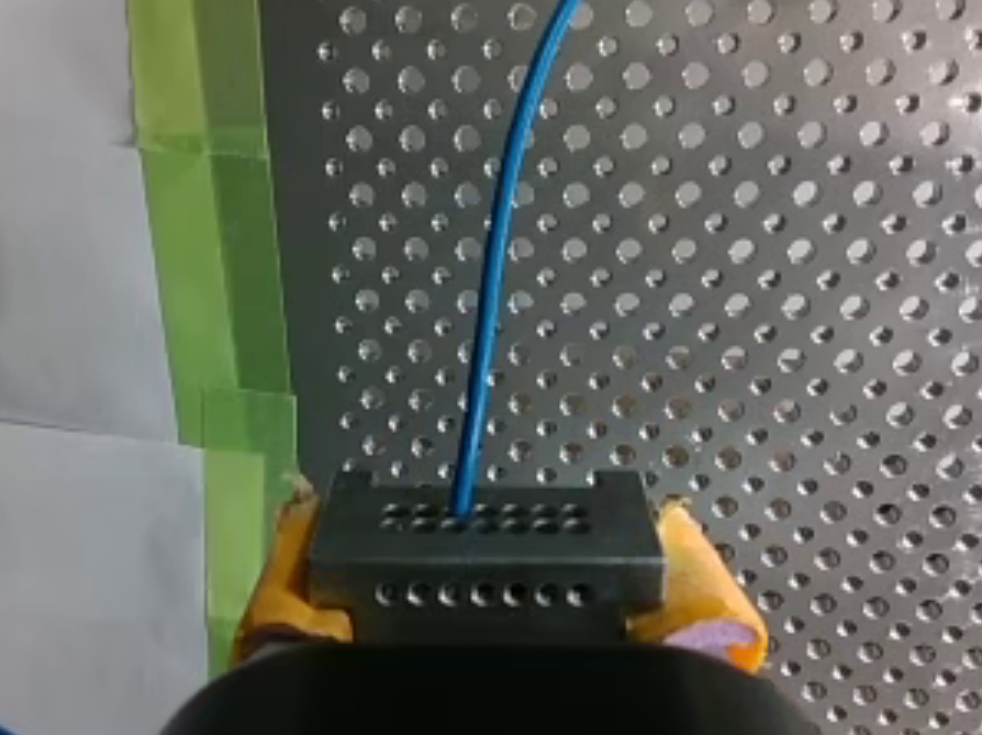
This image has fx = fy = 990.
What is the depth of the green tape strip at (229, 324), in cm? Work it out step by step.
Physical span ≈ 4.8 cm
Endpoints: (167, 330), (282, 319)
Apparent span = √((282 − 167)² + (330 − 319)²) = 116 px
Distance from the camera = focal length × physical span / apparent span = 990 × 4.8 / 116 = 41.0 cm
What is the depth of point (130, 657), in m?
0.461
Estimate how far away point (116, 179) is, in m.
0.384
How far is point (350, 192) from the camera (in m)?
0.372
